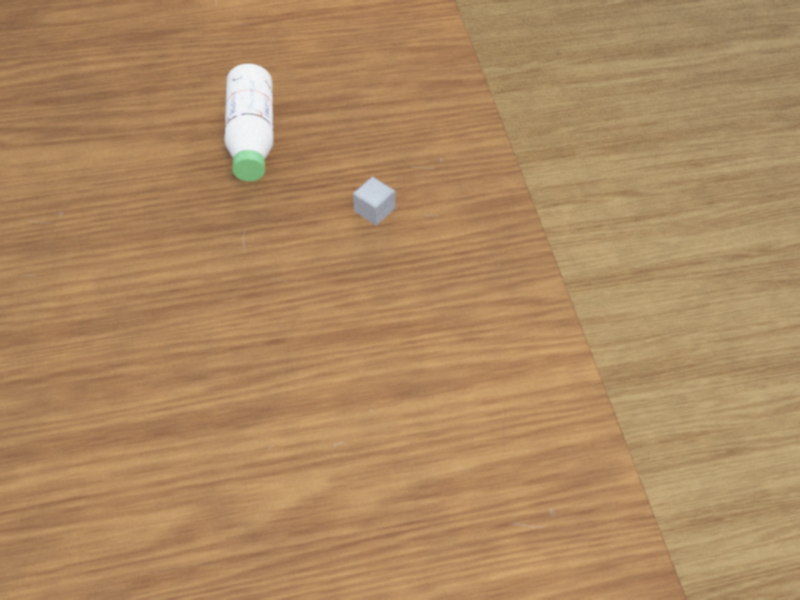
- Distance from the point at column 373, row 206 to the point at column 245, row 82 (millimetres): 196
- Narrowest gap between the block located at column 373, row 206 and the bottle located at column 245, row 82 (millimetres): 92
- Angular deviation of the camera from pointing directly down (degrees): 35
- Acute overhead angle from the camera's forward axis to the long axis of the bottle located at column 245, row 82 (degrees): 6
